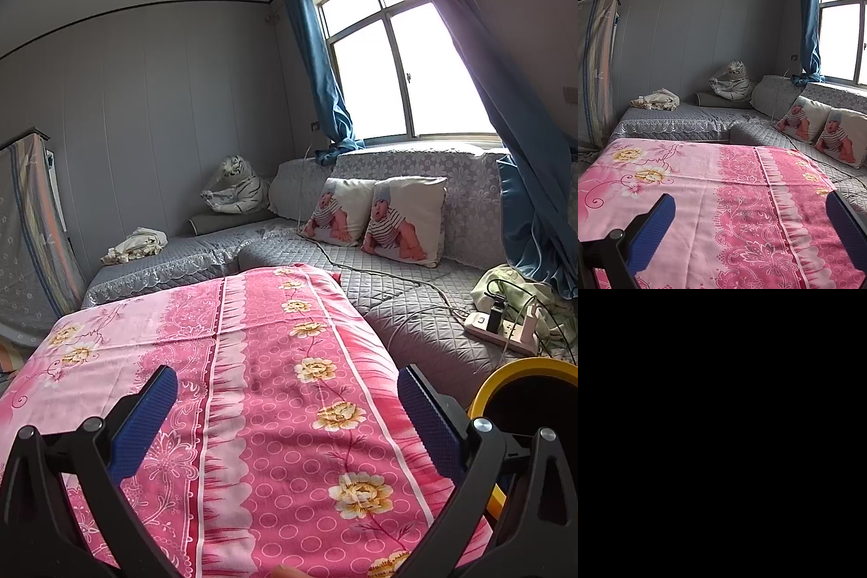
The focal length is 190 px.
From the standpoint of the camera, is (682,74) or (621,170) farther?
(682,74)

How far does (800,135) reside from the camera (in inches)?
52.10

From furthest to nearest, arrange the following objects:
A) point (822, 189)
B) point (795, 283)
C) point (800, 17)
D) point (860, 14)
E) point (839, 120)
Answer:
point (800, 17) > point (860, 14) > point (839, 120) > point (822, 189) > point (795, 283)

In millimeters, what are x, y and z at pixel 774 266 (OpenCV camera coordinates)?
(74, 192, 242)

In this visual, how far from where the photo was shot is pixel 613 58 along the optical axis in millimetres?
1841

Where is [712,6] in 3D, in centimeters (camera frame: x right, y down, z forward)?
(-20.2, -177.2, 197.9)

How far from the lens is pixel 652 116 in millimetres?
1493

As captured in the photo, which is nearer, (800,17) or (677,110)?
(677,110)

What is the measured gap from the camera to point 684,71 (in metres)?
2.214

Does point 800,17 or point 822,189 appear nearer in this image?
point 822,189

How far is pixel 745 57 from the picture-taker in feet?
7.871

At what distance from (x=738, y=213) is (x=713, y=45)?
232.2 centimetres

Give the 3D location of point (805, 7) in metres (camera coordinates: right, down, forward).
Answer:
(0.907, -1.614, 1.614)

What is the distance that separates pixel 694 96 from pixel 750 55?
38.34 inches

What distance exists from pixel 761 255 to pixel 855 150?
3.416 feet

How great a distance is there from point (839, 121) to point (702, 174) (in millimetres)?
1064

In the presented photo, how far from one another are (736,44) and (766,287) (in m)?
2.600

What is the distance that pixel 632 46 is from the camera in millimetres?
1868

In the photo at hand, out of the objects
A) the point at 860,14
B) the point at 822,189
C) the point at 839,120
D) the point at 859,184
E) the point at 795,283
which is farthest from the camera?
the point at 860,14

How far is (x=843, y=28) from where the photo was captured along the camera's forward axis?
1.527m

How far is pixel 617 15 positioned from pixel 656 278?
2.334 m

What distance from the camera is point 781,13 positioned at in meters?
2.272

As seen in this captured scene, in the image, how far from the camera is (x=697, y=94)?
219.1 centimetres
